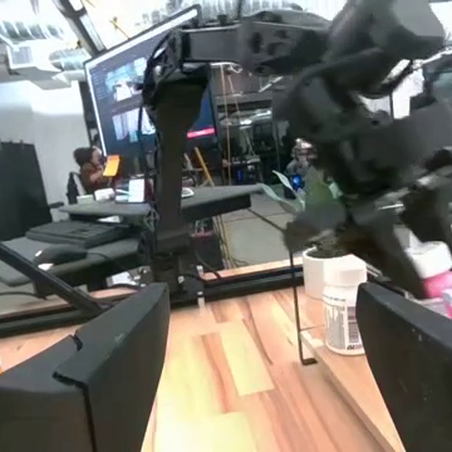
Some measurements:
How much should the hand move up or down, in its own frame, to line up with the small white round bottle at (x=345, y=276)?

down 0.13 m

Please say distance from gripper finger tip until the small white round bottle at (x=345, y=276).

0.32 m

